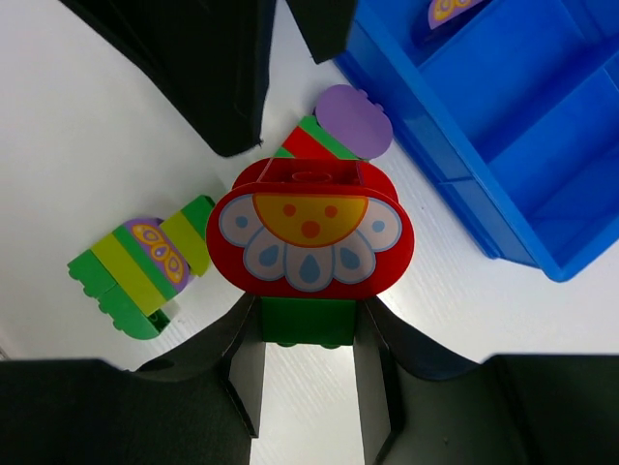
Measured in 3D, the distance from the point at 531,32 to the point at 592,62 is 2 in.
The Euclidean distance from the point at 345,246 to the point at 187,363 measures 2 in.
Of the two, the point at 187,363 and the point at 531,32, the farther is the point at 531,32.
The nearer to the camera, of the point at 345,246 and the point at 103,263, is the point at 345,246.
